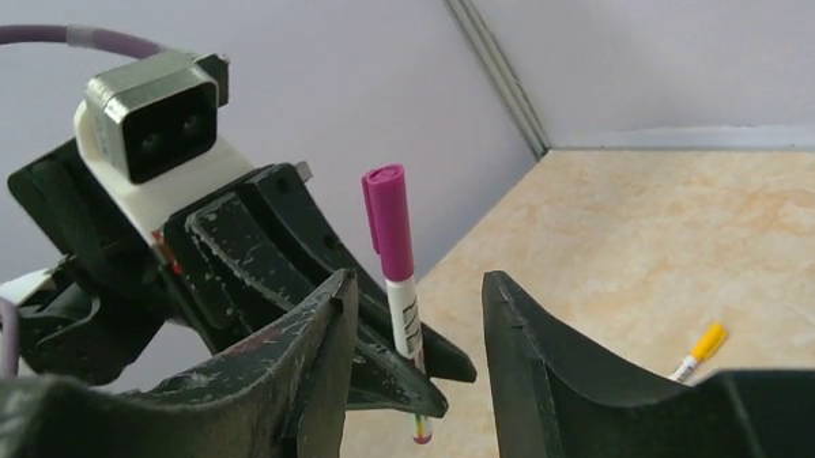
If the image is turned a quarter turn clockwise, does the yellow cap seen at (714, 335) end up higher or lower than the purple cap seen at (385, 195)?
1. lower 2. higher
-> 1
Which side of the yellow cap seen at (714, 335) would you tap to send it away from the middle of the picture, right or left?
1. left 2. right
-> 1
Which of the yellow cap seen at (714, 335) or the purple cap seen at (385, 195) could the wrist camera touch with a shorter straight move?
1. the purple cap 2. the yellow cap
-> 1
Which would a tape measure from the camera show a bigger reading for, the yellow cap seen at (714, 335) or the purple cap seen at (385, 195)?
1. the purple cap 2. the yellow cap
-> 2
